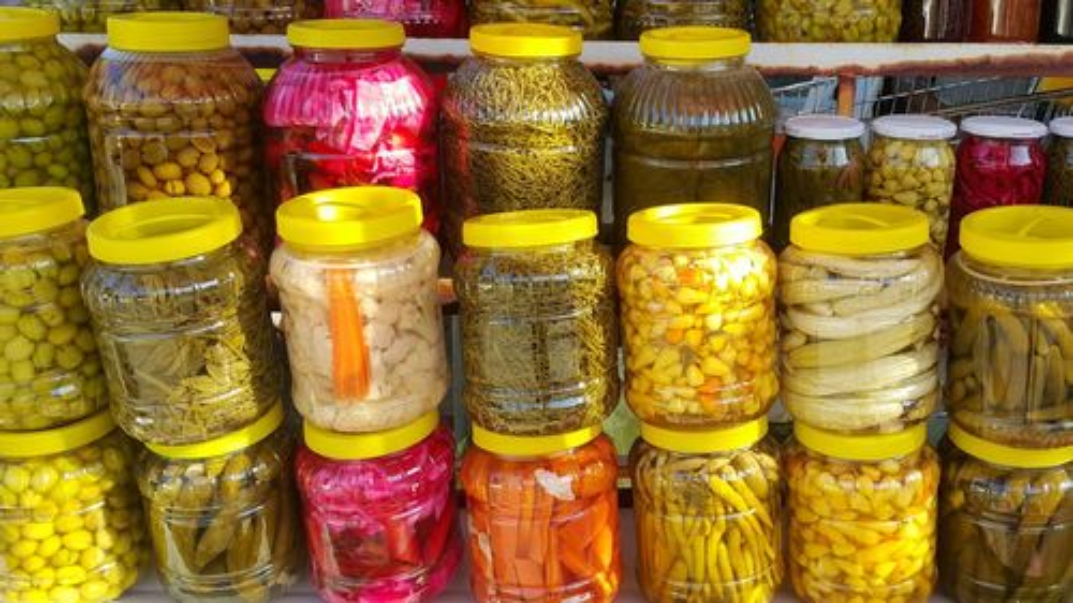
max dimension of the jar lid @ (x=164, y=230): 0.16 metres
the jar with clear glass @ (x=692, y=125) breadth: 0.17 metres
width (the tall jar @ (x=359, y=307)): 0.15 metres
the white lid @ (x=915, y=127) maximum length: 0.09 metres
the tall jar @ (x=359, y=307) camera distance: 1.79 metres
